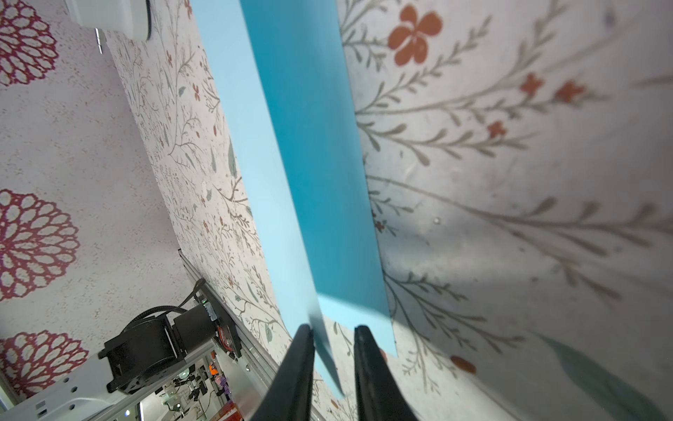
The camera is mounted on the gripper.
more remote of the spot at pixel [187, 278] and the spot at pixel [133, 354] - The spot at pixel [187, 278].
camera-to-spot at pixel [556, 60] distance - 4.6 centimeters.
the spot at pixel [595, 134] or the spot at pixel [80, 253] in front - The spot at pixel [595, 134].
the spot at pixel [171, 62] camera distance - 21.7 centimeters.
